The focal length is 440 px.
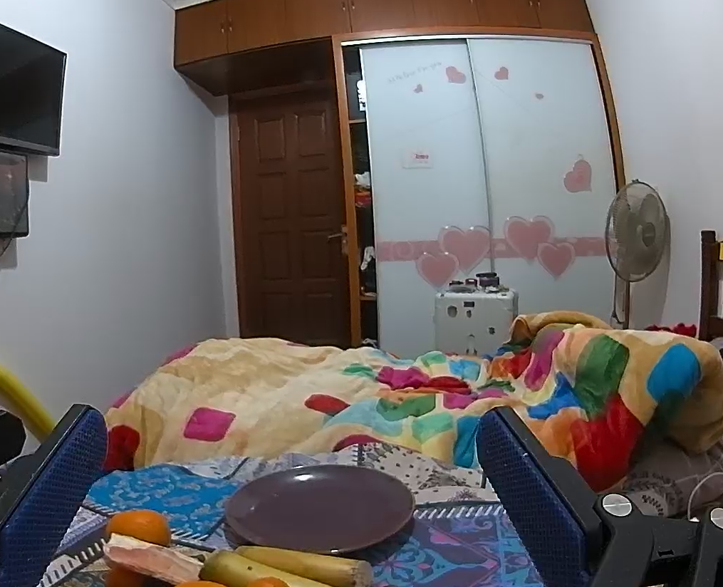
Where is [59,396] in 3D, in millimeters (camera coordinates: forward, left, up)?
(1358, 1132, -404)

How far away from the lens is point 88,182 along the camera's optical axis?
5.171ft

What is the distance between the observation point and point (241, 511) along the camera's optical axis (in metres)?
0.408

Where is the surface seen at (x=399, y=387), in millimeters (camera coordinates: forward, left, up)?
(1090, -100, -235)

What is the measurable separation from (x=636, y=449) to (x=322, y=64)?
2.650m

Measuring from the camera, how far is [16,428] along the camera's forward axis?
4.54 inches

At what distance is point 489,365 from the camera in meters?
1.212

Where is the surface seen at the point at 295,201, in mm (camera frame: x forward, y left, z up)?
(2890, 431, 619)

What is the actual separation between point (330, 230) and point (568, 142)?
5.219 feet

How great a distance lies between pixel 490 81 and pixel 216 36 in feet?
5.318

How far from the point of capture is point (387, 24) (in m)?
2.124

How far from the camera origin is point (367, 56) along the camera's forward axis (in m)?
2.202

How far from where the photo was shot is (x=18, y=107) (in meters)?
1.048

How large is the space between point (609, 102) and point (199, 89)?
2.600 meters

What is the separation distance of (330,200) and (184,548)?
2647 millimetres

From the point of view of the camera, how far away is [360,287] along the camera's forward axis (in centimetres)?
230.9

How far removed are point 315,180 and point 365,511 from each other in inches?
104.01

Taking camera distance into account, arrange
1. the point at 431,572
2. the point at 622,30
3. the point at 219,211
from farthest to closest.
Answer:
1. the point at 219,211
2. the point at 622,30
3. the point at 431,572

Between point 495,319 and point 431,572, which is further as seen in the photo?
point 495,319

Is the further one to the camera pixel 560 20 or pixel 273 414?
pixel 560 20

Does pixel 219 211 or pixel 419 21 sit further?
pixel 219 211

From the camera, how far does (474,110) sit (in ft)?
7.054

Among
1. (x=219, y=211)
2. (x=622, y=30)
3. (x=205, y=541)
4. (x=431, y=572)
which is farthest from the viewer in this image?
(x=219, y=211)
